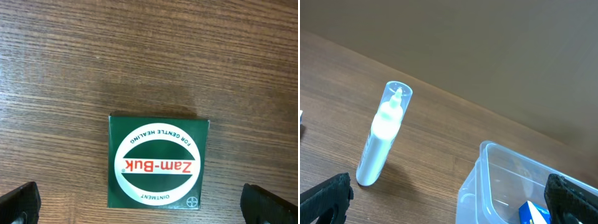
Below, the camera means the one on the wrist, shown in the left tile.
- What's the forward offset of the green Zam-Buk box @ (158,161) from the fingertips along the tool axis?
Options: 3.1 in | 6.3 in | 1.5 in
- 1.5 in
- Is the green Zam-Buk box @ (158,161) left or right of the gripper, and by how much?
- right: 0.3 in
